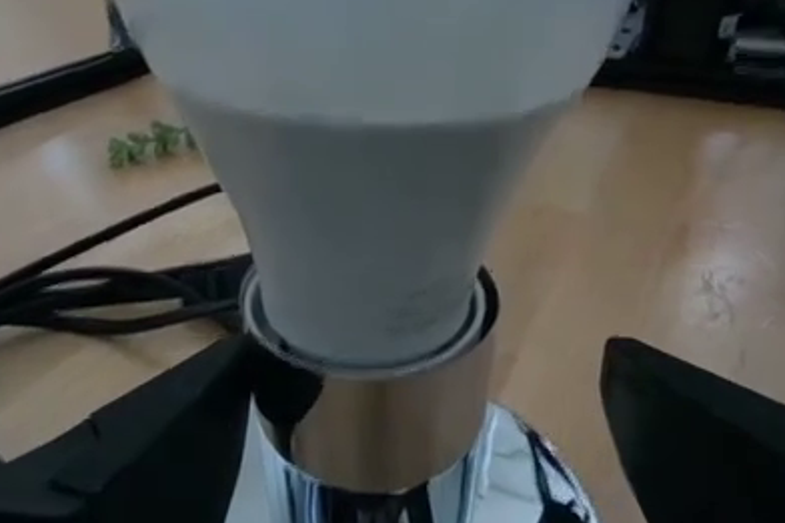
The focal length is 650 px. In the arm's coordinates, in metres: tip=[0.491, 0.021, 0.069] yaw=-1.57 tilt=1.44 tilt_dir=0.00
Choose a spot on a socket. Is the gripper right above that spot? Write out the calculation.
Socket: at (373, 449)
Where the gripper would land: below the image
Gap right in the image: about -0.009 m
Gap up in the image: about -0.017 m, ignoring height (the point only appears above the landing spot because of the viewpoint)
Image right, in the arm's axes = (cos(yaw), sin(yaw)) = (cos(-1.57), sin(-1.57)) = (0.001, -1.000)
Image up, in the arm's axes = (-sin(yaw), cos(yaw)) = (1.000, 0.001)
Move = gap right * image right + gap up * image up = -0.009 * (0.001, -1.000) + (-0.017) * (1.000, 0.001) = (-0.017, 0.009) m
New position = tip + move = (0.491, 0.021) + (-0.017, 0.009) = (0.474, 0.030) m
Distance to move = sqrt((-0.017)^2 + 0.009^2) = 0.019 m
Lined up (within 0.02 m)? 0.019 < 0.02, so yes
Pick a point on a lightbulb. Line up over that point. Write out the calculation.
Lightbulb: at (373, 109)
Where the gripper would land: below the image
Gap right in the image: about -0.011 m
Gap up in the image: about -0.030 m, ignoring height (the point only appears above the landing spot because of the viewpoint)
Image right, in the arm's axes = (cos(yaw), sin(yaw)) = (cos(-1.57), sin(-1.57)) = (0.001, -1.000)
Image up, in the arm's axes = (-sin(yaw), cos(yaw)) = (1.000, 0.001)
Move = gap right * image right + gap up * image up = -0.011 * (0.001, -1.000) + (-0.030) * (1.000, 0.001) = (-0.030, 0.011) m
New position = tip + move = (0.491, 0.021) + (-0.030, 0.011) = (0.461, 0.032) m
Distance to move = sqrt((-0.030)^2 + 0.011^2) = 0.032 m
Lined up before the move (within 0.02 m)? 0.032 >= 0.02, so no
